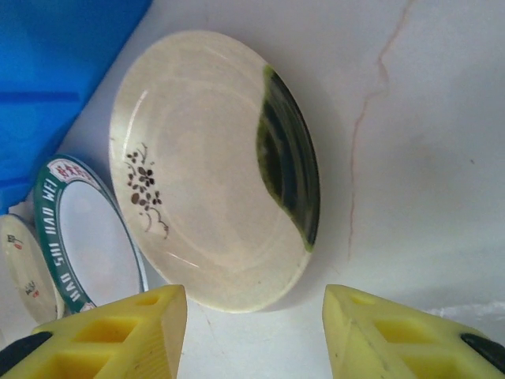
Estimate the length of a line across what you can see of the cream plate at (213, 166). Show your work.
Real span ≈ 14.9 cm
Edge pixels: (175, 34), (254, 310)
Span in the image = √((254 - 175)² + (310 - 34)²) = 287 px
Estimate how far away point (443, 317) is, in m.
0.127
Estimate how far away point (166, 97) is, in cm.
18.5
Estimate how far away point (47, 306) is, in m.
0.400
